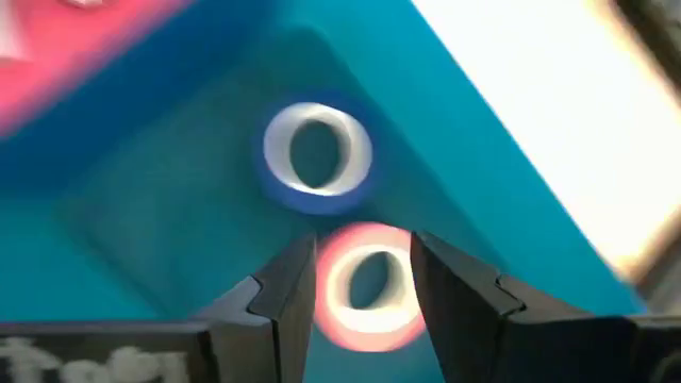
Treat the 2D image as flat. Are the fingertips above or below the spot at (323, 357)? In the 2D image, the fingertips are above the spot at (323, 357).
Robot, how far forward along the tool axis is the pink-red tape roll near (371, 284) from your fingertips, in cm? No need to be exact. Approx. 6 centimetres.
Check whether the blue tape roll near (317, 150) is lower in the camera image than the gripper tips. No.
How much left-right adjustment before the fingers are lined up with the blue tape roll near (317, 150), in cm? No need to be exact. For the blue tape roll near (317, 150): 2 centimetres to the left.
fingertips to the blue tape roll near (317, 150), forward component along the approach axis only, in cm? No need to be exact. 8 centimetres along the approach axis.
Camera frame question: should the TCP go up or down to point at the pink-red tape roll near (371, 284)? Down, in its own frame.
